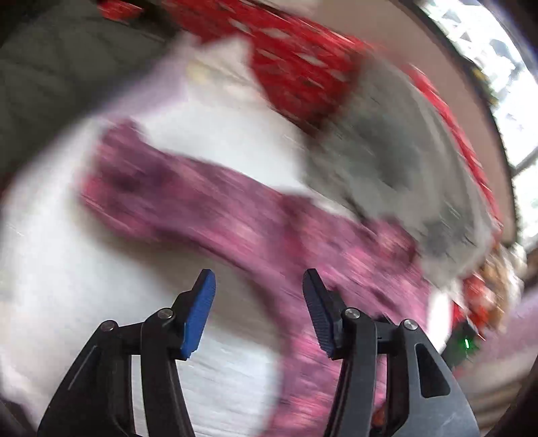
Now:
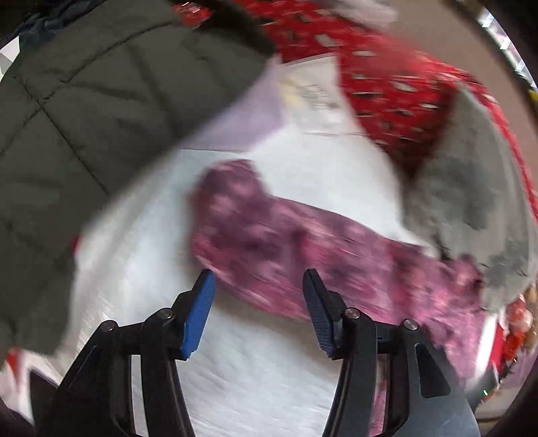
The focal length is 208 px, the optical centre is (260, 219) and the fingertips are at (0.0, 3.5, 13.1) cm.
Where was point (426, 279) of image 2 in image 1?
[329, 233]
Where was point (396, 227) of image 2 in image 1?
[294, 184]
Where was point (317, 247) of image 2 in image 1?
[182, 186]
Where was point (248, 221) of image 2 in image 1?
[125, 166]
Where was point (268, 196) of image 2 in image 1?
[145, 146]
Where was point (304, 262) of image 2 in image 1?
[167, 198]
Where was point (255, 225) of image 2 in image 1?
[130, 169]
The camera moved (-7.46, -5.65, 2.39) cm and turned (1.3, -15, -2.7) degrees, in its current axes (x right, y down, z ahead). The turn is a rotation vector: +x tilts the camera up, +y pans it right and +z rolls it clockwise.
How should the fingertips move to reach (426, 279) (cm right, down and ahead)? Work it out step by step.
Match in image 1: (329, 233)
Lens distortion: too large to triangulate
Depth by eye ≈ 22.4 cm
Right of the camera ≈ 24.5 cm
Down from the camera ≈ 8.8 cm
Offset = (right, down, depth) - fingertips = (24.5, 8.8, 22.4) - (0.0, 3.5, 13.1) = (24.5, 5.3, 9.3) cm
If I closed now, would that point be between the fingertips? no
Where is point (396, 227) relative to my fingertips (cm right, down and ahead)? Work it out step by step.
Match in image 1: (294, 184)
Lens distortion: too large to triangulate
Depth by eye ≈ 26.6 cm
Right of the camera ≈ 20.8 cm
Down from the camera ≈ 1.2 cm
Offset = (right, down, depth) - fingertips = (20.8, 1.2, 26.6) - (0.0, 3.5, 13.1) = (20.8, -2.3, 13.5) cm
If I closed now, would that point be between the fingertips? no
